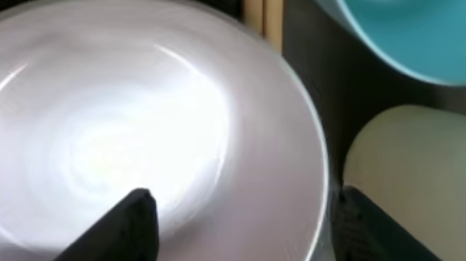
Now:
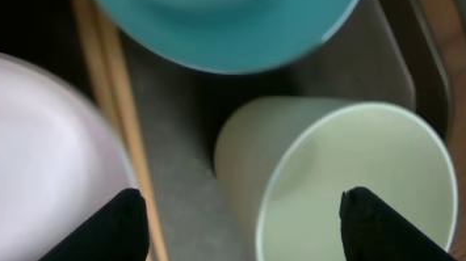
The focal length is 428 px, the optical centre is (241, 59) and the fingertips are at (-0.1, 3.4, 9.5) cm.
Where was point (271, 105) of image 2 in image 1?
[422, 116]
